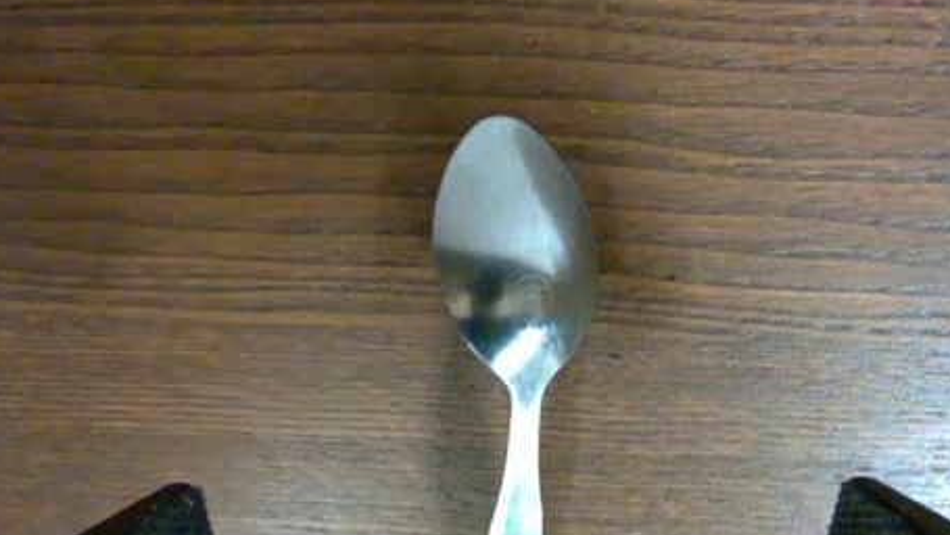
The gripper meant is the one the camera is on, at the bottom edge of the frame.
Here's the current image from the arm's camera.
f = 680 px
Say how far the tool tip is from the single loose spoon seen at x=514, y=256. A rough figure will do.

approx 4 cm

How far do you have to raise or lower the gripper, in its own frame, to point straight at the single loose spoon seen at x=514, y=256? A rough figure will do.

up 3 cm

